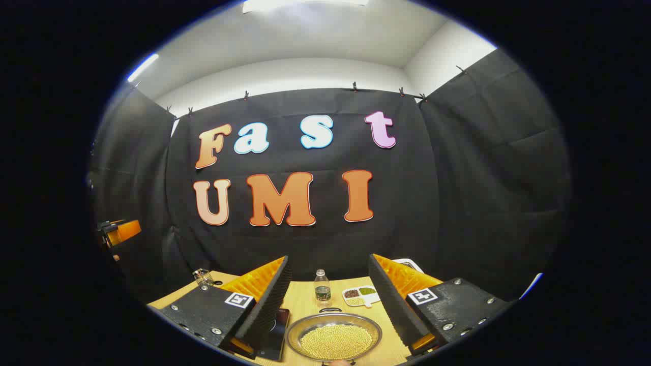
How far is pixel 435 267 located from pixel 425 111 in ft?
4.104

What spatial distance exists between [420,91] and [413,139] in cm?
80.9

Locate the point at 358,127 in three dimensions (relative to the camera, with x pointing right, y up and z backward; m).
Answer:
(0.189, 0.392, -0.879)

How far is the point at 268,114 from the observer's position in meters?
0.861

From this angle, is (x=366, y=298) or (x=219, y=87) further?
(x=219, y=87)

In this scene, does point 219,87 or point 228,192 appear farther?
point 219,87

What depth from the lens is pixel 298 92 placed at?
914 mm

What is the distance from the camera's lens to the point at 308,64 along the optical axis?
45.27 inches

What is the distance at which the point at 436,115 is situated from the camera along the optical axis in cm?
85.6

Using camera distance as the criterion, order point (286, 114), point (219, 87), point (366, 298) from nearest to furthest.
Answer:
point (366, 298)
point (286, 114)
point (219, 87)

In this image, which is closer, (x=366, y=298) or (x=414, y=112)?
(x=366, y=298)

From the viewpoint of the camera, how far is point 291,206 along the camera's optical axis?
773 mm

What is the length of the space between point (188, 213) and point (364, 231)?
1.012 meters

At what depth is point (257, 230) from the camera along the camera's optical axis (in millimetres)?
748

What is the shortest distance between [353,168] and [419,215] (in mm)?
502

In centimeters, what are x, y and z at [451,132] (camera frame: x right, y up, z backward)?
(78.9, 38.6, -74.1)

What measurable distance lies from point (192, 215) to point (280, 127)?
0.788 meters

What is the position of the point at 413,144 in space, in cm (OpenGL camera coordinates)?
(56.0, 31.2, -90.3)

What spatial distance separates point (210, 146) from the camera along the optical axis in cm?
78.2

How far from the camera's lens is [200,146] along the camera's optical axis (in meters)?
0.771

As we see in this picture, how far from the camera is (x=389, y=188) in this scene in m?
0.835

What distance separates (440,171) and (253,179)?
1108mm

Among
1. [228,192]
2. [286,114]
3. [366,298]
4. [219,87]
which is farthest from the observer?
[219,87]
